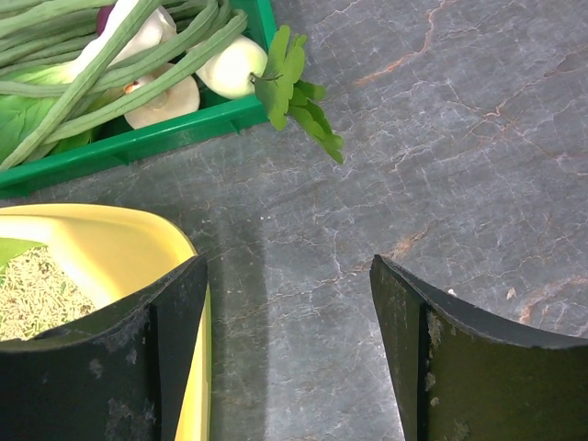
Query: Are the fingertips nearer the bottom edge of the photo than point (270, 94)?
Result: yes
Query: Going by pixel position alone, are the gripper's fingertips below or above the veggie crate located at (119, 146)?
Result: below
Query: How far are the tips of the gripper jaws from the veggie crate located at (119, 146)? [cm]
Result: 24.6 cm
